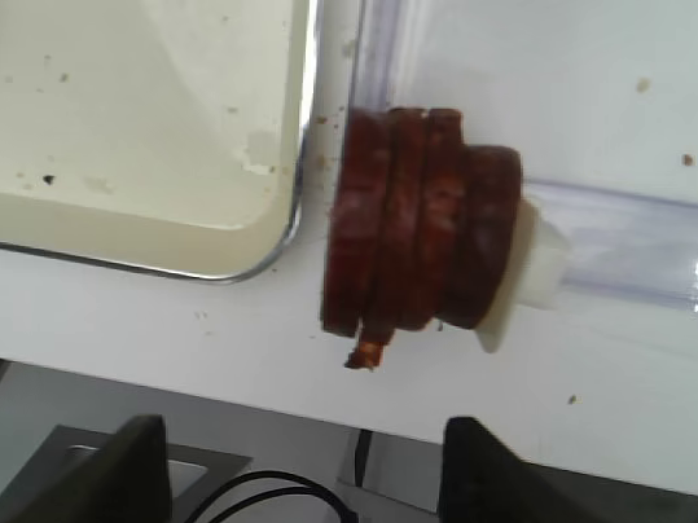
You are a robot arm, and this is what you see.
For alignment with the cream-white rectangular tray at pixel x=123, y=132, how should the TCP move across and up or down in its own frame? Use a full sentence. The sideways and vertical offset from the gripper's axis to the cream-white rectangular tray at pixel x=123, y=132 is 6.0 centimeters to the left and 4.6 centimeters up.
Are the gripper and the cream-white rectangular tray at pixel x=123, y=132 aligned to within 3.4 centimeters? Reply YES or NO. NO
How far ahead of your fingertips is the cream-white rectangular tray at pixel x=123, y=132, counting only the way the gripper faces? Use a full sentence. The forward distance from the fingertips along the tool axis to the cream-white rectangular tray at pixel x=123, y=132 is 11.8 centimeters.
